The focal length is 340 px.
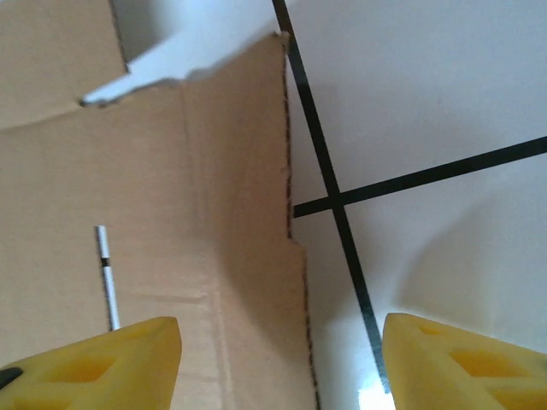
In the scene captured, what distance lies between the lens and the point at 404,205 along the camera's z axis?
3.91 inches

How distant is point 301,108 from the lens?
0.108 meters

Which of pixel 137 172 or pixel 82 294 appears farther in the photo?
pixel 82 294

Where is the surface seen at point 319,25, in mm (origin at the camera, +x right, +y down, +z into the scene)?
(14, -56, 102)

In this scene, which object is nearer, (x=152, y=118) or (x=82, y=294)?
(x=152, y=118)

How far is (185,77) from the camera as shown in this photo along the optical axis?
0.123 m

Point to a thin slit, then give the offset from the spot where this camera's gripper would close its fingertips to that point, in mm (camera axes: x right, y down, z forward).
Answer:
[106,273], offset (-78, -5, 59)

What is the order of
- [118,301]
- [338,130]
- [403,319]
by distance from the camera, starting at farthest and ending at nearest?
[118,301], [338,130], [403,319]

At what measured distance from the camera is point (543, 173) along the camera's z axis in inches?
3.36

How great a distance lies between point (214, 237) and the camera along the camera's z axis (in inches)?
4.99

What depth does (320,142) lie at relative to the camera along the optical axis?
107 mm

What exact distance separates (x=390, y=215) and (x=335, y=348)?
4.9cm

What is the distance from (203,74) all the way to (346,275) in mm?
85

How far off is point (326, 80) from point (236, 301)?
0.084m

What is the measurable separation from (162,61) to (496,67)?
0.356 ft

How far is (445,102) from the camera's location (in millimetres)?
92

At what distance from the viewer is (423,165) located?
9.6cm

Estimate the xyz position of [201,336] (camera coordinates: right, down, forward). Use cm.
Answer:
(-2.9, 5.1, 13.5)
